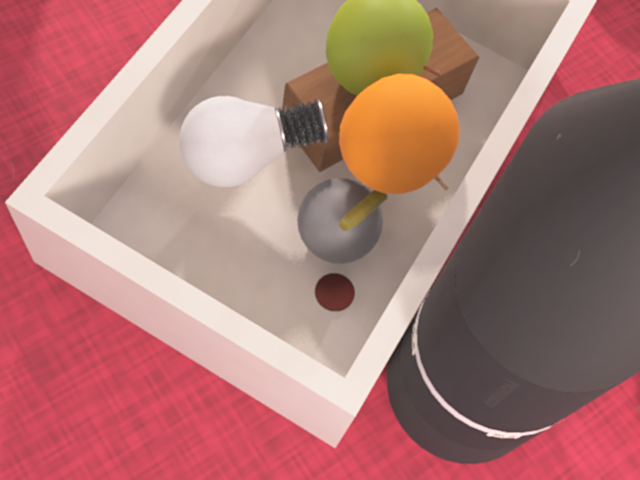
Operator: From this vantage point, how far off is the bulb at pixel (244,137)? Reply in plain English.
Robot: Roughly 46.2 centimeters.
Operator: Tell me how far it is between the coin at pixel (334,292) and the ball at pixel (328,217). Reply in plain English.
Robot: About 5.2 centimeters apart.
Operator: In this picture, how far from the camera is the plug at pixel (362,210)? Reply in plain English.
Robot: Somewhere near 46.5 centimeters.
Operator: From the camera's point of view, is the ball at pixel (328,217) more than 27 centimeters away? Return a boolean.
Robot: True
Operator: Along the viewing direction, how far away is point (316,59)? Reply in plain English.
Robot: The camera is 57.1 centimeters from point (316,59).
Operator: Tell me how far into the scene the coin at pixel (334,292) sits, measured from the camera. Reply in plain English.
Robot: Around 50.2 centimeters.
Operator: What distance is point (597,194) from the camera at? Reply in plain English.
Robot: 25.2 centimeters from the camera.
